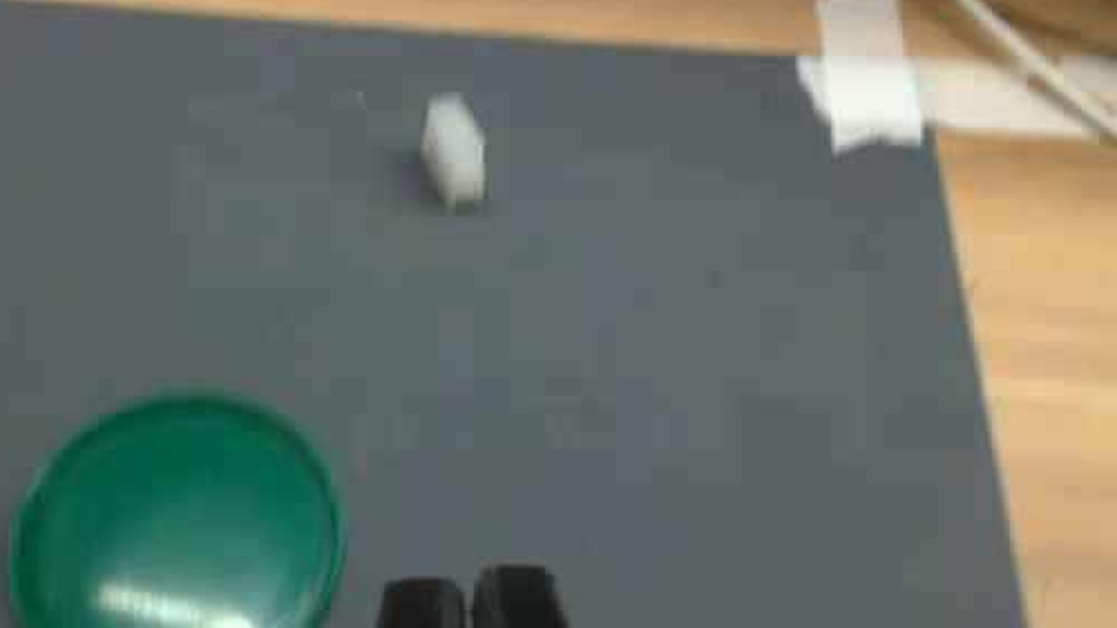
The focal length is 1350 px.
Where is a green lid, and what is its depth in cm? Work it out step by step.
Position in the image: (177, 546)
Endpoints: (10, 555), (342, 555)
Size in pixels = 342 − 10 = 332 px
True size ≈ 8.5 cm
Depth = focal length × true size ÷ size in pixels = 1350 × 8.5 ÷ 332 = 34.6 cm
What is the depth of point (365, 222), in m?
0.43
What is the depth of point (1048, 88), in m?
0.47
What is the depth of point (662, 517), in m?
0.37
